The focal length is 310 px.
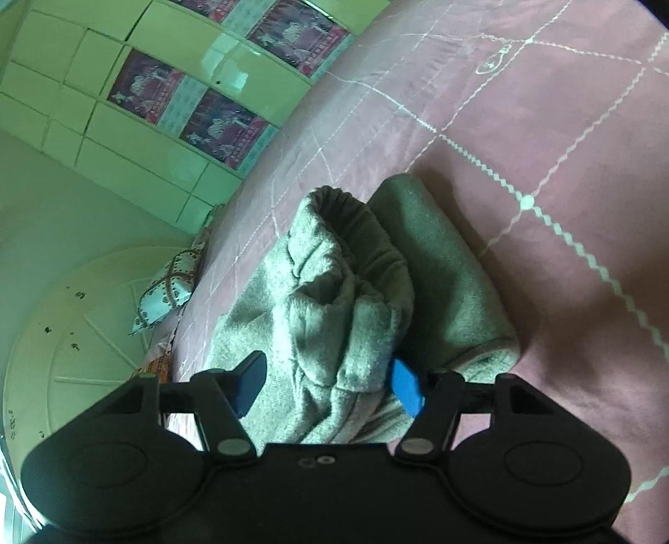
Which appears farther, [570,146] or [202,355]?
[202,355]

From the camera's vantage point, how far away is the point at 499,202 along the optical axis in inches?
6.33

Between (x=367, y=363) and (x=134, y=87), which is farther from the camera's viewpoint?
(x=134, y=87)

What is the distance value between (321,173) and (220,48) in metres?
1.56

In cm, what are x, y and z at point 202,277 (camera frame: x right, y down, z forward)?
(-42.0, -2.8, 97.9)

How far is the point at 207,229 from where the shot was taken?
1488mm

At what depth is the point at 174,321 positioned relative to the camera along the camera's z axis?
1.02 meters

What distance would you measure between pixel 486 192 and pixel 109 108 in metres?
2.18

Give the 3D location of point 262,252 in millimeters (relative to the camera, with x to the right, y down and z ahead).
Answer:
(-115, -59, 531)

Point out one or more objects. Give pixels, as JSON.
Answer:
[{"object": "pants", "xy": [335, 301]}]

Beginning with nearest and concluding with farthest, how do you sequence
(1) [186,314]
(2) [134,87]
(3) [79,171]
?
1. (1) [186,314]
2. (2) [134,87]
3. (3) [79,171]

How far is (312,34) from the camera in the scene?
1.33 metres

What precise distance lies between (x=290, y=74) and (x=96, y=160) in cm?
140.4

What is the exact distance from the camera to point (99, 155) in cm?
153.9

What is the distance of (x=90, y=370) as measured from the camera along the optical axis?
39.03 inches

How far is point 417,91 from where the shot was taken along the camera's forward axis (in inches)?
12.69

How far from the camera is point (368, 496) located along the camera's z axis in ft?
0.15

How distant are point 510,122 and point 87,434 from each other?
27.0 centimetres
